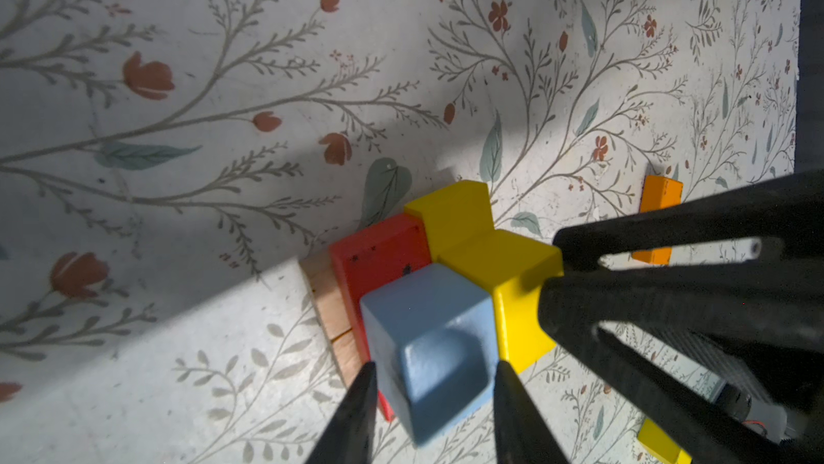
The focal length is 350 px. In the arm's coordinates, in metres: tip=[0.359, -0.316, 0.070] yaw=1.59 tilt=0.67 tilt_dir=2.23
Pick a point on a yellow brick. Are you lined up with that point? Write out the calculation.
Yellow brick: pixel (452, 210)
Where the gripper would land, going straight down: (432, 385)
Error right in the picture ≈ 0.025 m
Error up in the picture ≈ 0.039 m
Picture right, in the arm's axes = (cos(yaw), sin(yaw)) = (cos(1.59), sin(1.59)) = (-0.019, 1.000)
Picture up, in the arm's axes = (-sin(yaw), cos(yaw)) = (-1.000, -0.019)
Move = error right × picture right + error up × picture up = 0.025 × (-0.019, 1.000) + 0.039 × (-1.000, -0.019) = (-0.039, 0.024) m
Goal = tip + move = (0.359, -0.316) + (-0.039, 0.024) = (0.320, -0.292) m
Distance to move = √((-0.039)² + 0.024²) = 0.046 m
Lined up (within 0.02 m)? 0.046 ≥ 0.02, so no
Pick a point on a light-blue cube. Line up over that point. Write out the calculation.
Light-blue cube: pixel (429, 318)
Where the gripper would land, going straight down: (432, 385)
Error right in the picture ≈ -0.001 m
Error up in the picture ≈ 0.018 m
Picture right, in the arm's axes = (cos(yaw), sin(yaw)) = (cos(1.59), sin(1.59)) = (-0.019, 1.000)
Picture up, in the arm's axes = (-sin(yaw), cos(yaw)) = (-1.000, -0.019)
Move = error right × picture right + error up × picture up = -0.001 × (-0.019, 1.000) + 0.018 × (-1.000, -0.019) = (-0.018, -0.001) m
Goal = tip + move = (0.359, -0.316) + (-0.018, -0.001) = (0.341, -0.317) m
Distance to move = √((-0.018)² + (-0.001)²) = 0.018 m
Lined up to begin with (within 0.02 m)? 0.018 < 0.02, so yes
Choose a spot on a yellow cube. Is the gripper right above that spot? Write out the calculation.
Yellow cube: pixel (501, 259)
Where the gripper would land, going straight down: (432, 385)
Error right in the picture ≈ 0.030 m
Error up in the picture ≈ 0.026 m
Picture right, in the arm's axes = (cos(yaw), sin(yaw)) = (cos(1.59), sin(1.59)) = (-0.019, 1.000)
Picture up, in the arm's axes = (-sin(yaw), cos(yaw)) = (-1.000, -0.019)
Move = error right × picture right + error up × picture up = 0.030 × (-0.019, 1.000) + 0.026 × (-1.000, -0.019) = (-0.027, 0.030) m
Goal = tip + move = (0.359, -0.316) + (-0.027, 0.030) = (0.332, -0.286) m
Distance to move = √((-0.027)² + 0.030²) = 0.040 m
Lined up (within 0.02 m)? 0.040 ≥ 0.02, so no
